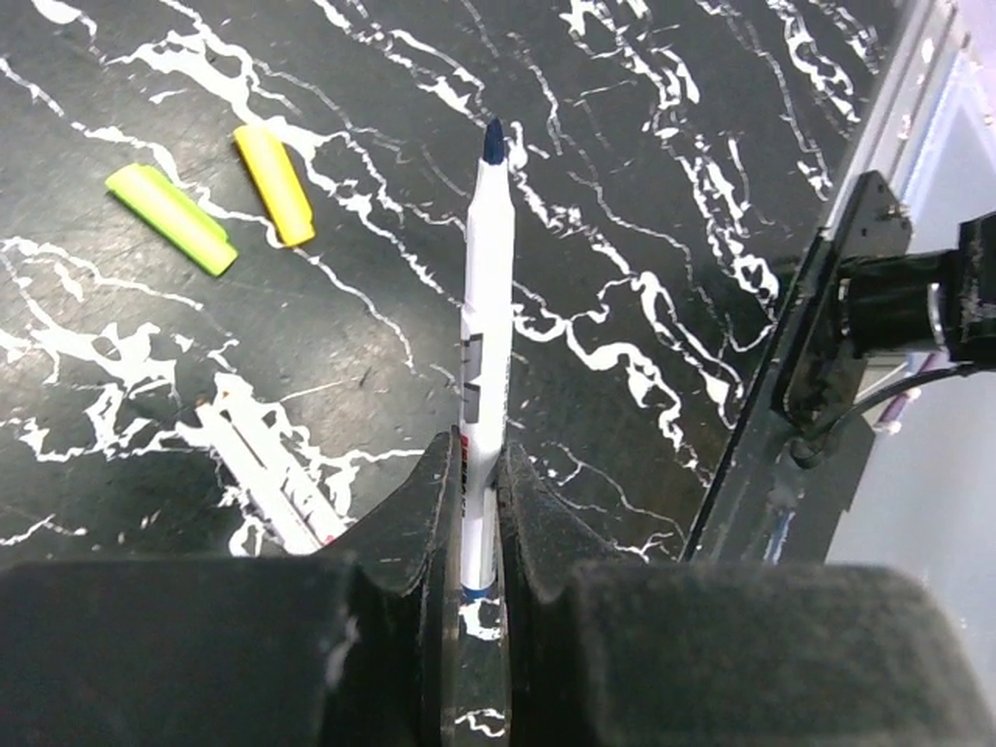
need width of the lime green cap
approximately 1.4 cm
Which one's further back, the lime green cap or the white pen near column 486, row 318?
the lime green cap
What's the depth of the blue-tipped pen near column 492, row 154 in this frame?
approximately 10.0 cm
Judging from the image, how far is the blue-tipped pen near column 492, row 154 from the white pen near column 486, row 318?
approximately 2.9 cm
